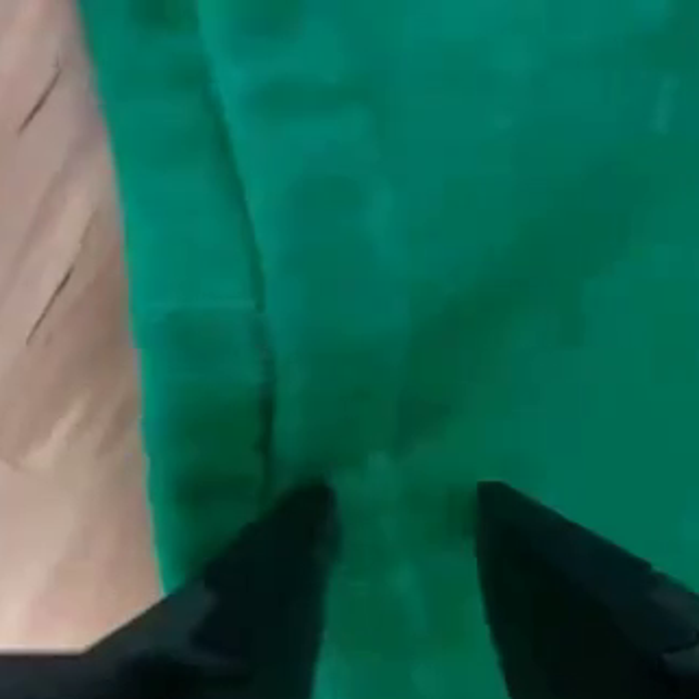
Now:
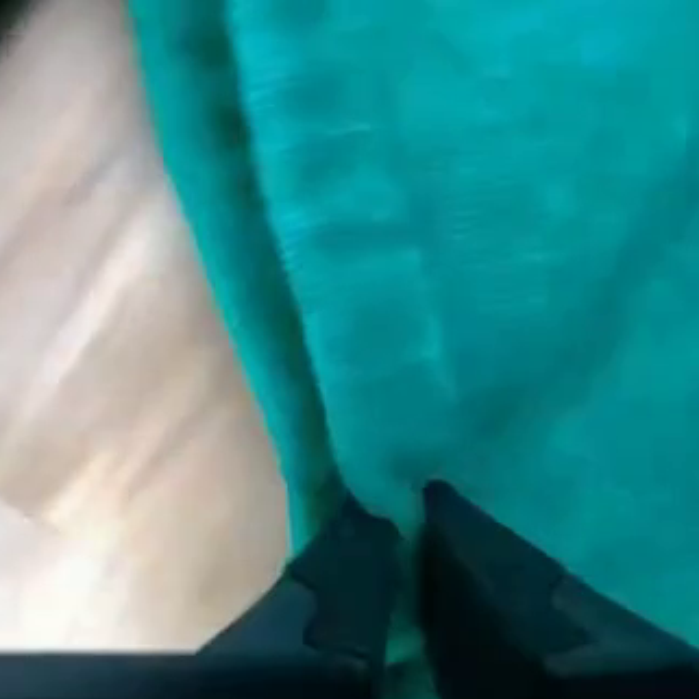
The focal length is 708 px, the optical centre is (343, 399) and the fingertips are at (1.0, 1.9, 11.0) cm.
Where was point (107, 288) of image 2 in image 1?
[71, 220]
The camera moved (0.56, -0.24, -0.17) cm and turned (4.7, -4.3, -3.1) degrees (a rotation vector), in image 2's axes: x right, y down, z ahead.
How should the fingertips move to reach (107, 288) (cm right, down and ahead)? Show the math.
Match in image 1: (71, 220)
Lens distortion: small
With the camera's turn undone = (71, 220) rotated by (-4.7, 4.3, 3.1) degrees = (143, 272)
Shift in x = 143 − 107 = 36 px
Pixels from centre = 143 − 343 = -200 px
Depth = (focal length × move right − pixels from centre × move ahead) / shift = (708 × 0.56 − (-200) × (-0.17)) / 36 = (396.48 − 34) / 36 = 362.48 / 36 = 10.1 cm
Right of the camera = (x − centre x) × depth / focal length = (107 − 343) × 10.1 / 708 = -3.4 cm
Down from the camera = (y − centre y) × depth / focal length = (288 − 399) × 10.1 / 708 = -1.6 cm
Offset = (right, down, depth) − fingertips = (-3.4, -1.6, 10.1) − (1.0, 1.9, 11.0) = (-4.4, -3.5, -0.9) cm
If I closed now, would that point be between the fingertips? no
